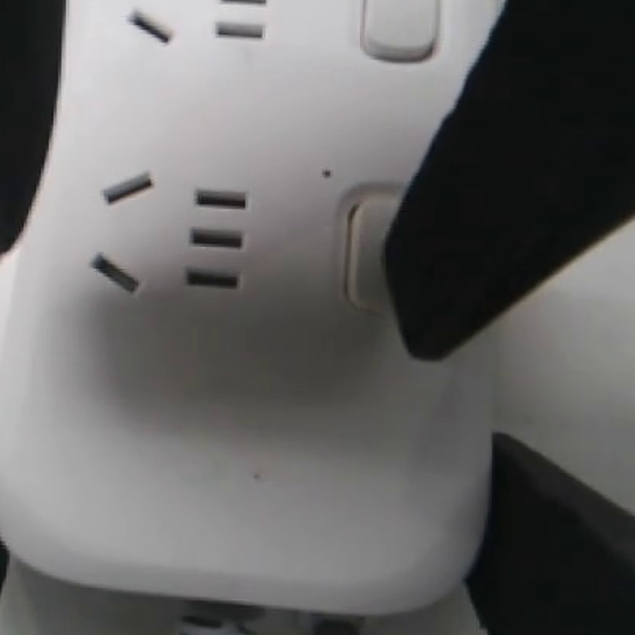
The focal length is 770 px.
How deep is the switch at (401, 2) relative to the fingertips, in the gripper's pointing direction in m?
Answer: 0.04 meters
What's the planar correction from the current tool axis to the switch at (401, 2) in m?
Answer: Right: 0.03 meters; up: 0.08 meters
